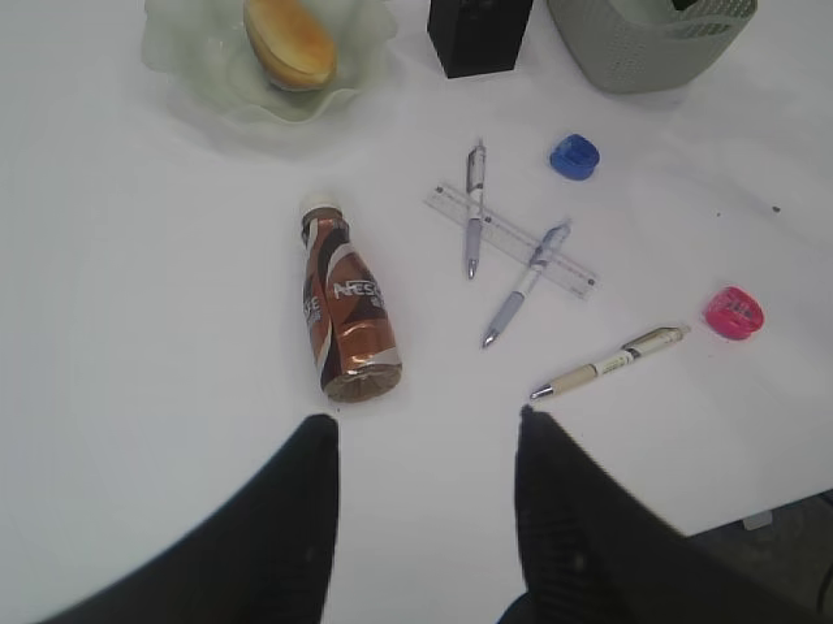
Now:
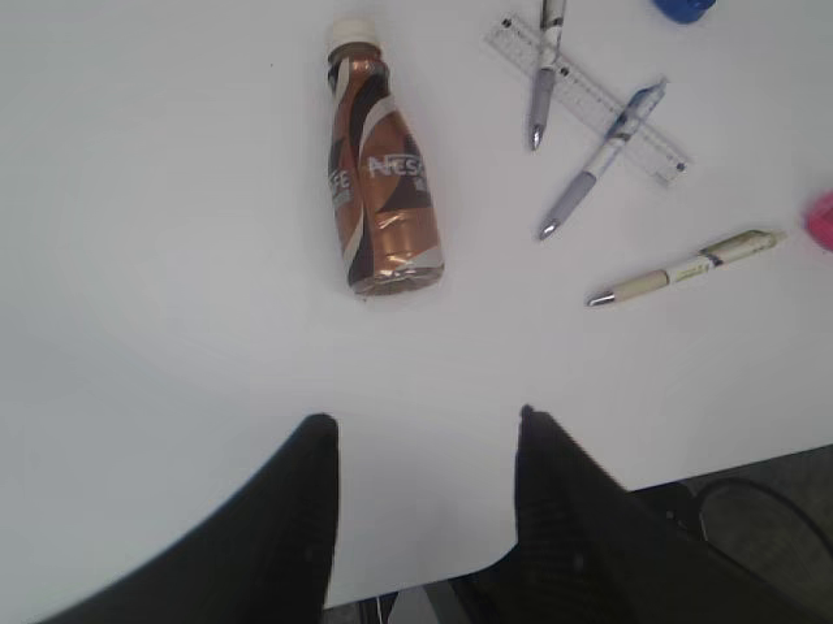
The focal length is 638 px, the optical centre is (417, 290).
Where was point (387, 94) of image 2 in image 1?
[347, 241]
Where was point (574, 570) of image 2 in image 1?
on the gripper
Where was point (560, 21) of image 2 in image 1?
[481, 185]
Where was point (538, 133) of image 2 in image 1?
[472, 265]
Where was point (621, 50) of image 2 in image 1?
[531, 202]
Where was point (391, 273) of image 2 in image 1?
[356, 372]
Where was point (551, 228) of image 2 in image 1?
[491, 337]
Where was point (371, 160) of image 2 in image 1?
[335, 286]
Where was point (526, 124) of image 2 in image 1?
[462, 259]
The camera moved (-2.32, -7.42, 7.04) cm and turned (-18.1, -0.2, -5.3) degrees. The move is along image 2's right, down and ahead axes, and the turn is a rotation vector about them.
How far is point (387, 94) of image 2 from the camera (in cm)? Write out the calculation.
In image 1: (347, 241)
Lens distortion: small
With the camera's turn undone = (347, 241) rotated by (18.1, 0.2, 5.3) degrees = (359, 19)
Shift in y = 19 - 94 = -75 px
Pixels from centre = 19 - 290 = -271 px
Depth = (focal length * move down - pixels from centre * move ahead) / shift = (638 * (-7.42) - (-271) * 7.04) / (-75) = (-4733.96 - (-1907.84)) / (-75) = -2826.12 / (-75) = 37.7 cm
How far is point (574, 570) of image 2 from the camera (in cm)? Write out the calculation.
In image 1: it moves with the camera, so can't triangulate
Depth: about 8.5 cm
